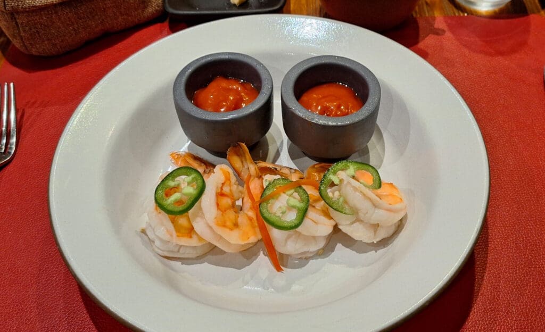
- what is distance of the fork tine at [12, 118] to the camera
- 38.8 cm.
- Checking: how far is pixel [442, 52] from the fork tine at [12, 118]?
- 31.9 cm.
- What distance separates the orange pepper strip at [264, 231] from the dark stone dipping cup at [325, 126]?
- 7.0 cm.
- I'd like the distance from the camera to the red dipping sauce at [225, 94].
- 33.9 cm.
